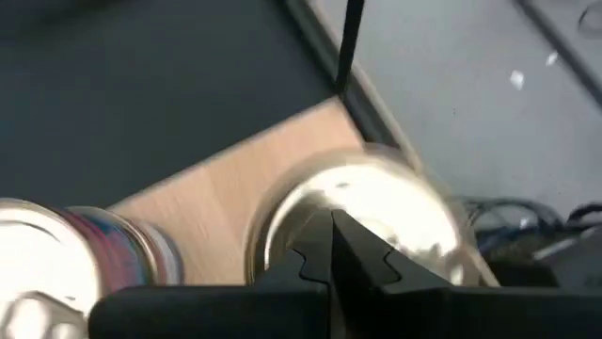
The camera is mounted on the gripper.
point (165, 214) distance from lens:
8 in
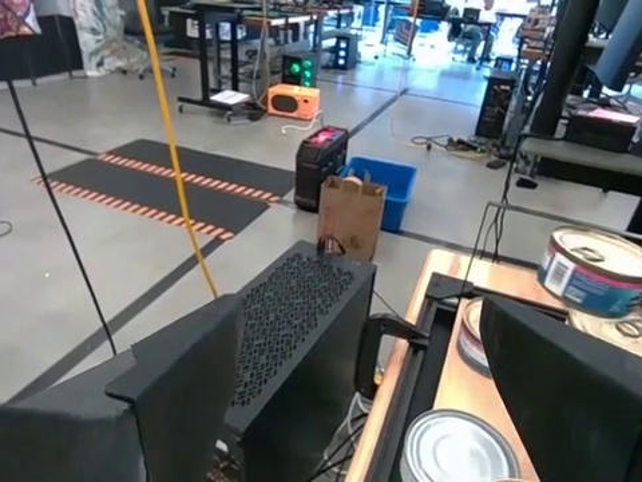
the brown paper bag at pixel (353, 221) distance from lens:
82 in
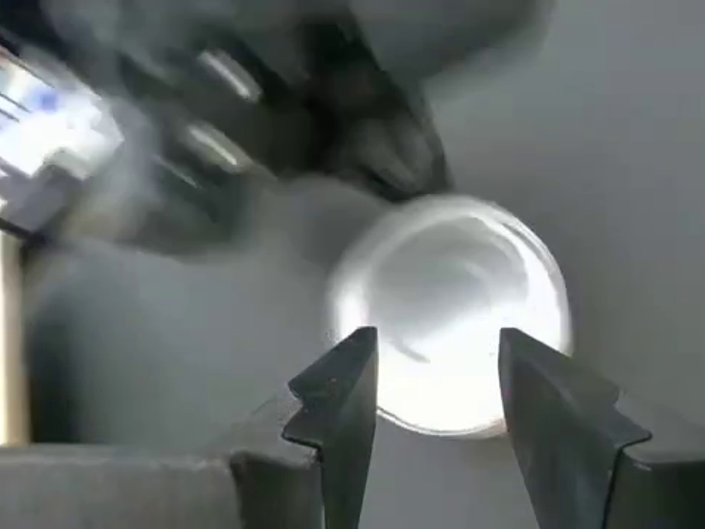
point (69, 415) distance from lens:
13 in
